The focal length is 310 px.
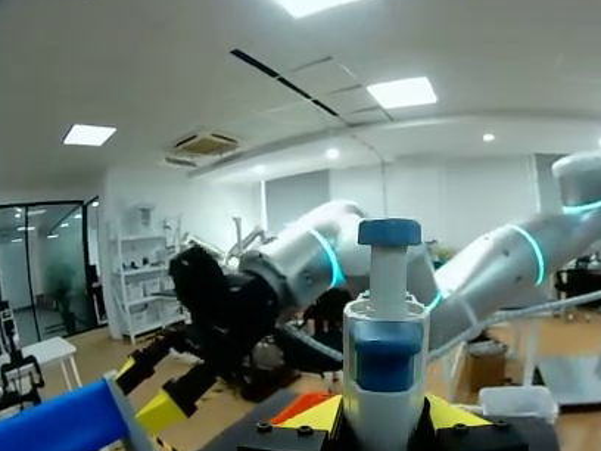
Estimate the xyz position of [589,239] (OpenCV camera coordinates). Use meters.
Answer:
(0.413, 0.000, 0.311)

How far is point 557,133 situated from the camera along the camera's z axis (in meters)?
2.92

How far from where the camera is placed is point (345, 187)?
18.980ft

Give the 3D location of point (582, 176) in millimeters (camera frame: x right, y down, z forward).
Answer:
(398, -97, 317)

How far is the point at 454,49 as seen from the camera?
1.97 metres

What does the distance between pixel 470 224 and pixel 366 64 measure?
3309 millimetres

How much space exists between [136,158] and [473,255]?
4.93 m

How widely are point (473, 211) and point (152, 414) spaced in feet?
16.83

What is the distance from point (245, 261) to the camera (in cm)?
34.3

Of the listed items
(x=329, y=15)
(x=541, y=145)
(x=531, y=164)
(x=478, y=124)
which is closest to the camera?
(x=329, y=15)

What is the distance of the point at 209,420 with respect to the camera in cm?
183.5

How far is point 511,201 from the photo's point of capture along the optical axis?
13.542 feet

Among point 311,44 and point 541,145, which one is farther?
point 541,145

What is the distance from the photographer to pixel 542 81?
81.00 inches

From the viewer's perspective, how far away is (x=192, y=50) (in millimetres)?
2005

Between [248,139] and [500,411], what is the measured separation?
4.19 metres

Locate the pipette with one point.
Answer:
[383, 414]

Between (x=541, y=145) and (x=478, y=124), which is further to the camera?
(x=541, y=145)
